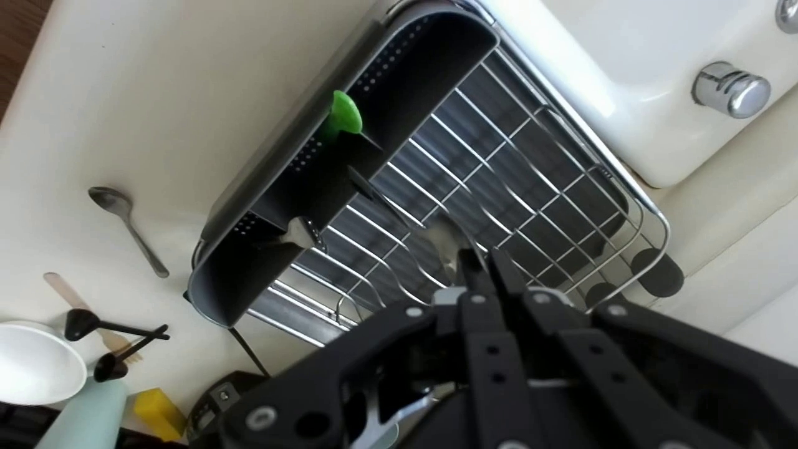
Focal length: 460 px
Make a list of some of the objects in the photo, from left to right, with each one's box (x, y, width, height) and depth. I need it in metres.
- white bowl: [0, 321, 87, 84]; 0.565 m
- light blue cup: [36, 378, 91, 71]; 0.560 m
- wooden fork: [43, 273, 99, 92]; 0.580 m
- yellow sponge: [133, 388, 53, 54]; 0.638 m
- black utensil holder: [188, 3, 311, 324]; 0.370 m
- metal dish rack: [248, 4, 427, 341]; 0.462 m
- green plastic utensil: [320, 90, 43, 53]; 0.272 m
- white sink: [481, 0, 317, 187]; 0.468 m
- chrome faucet knob: [692, 62, 79, 57]; 0.444 m

